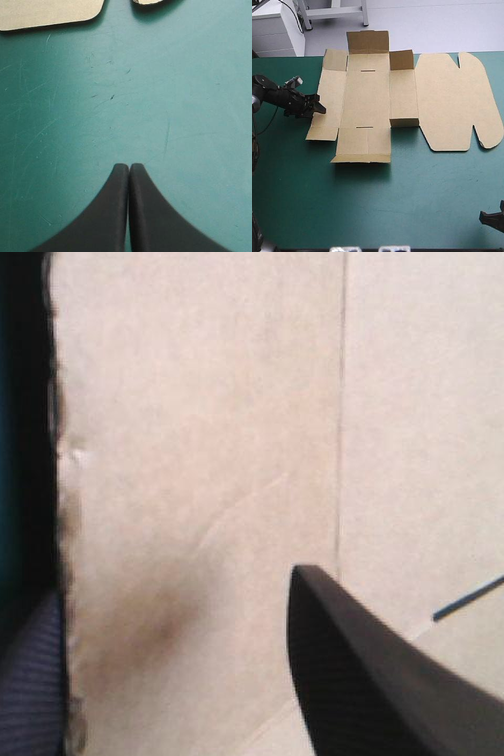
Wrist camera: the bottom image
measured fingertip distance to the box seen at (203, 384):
4.8 cm
